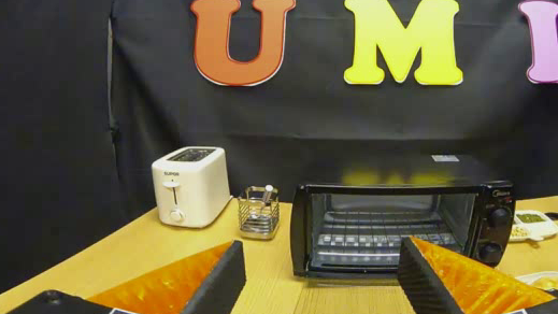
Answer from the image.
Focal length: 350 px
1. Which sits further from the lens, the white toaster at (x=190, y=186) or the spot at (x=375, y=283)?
It would be the white toaster at (x=190, y=186).
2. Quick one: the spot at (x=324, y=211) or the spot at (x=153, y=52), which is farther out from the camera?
The spot at (x=153, y=52) is deeper.
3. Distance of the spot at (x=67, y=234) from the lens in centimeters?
That's 82.8 cm.
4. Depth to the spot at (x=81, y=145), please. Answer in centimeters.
The camera is 86.1 cm from the spot at (x=81, y=145).
